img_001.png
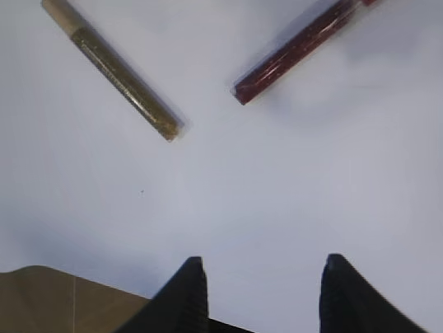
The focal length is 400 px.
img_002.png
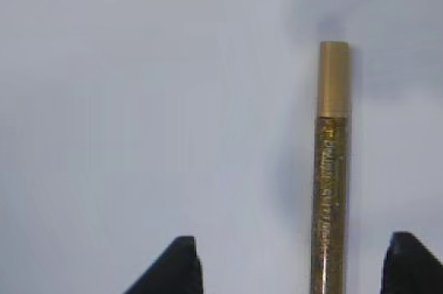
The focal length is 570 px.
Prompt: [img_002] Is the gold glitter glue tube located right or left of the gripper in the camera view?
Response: right

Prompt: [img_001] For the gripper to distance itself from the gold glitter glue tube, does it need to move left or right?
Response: right

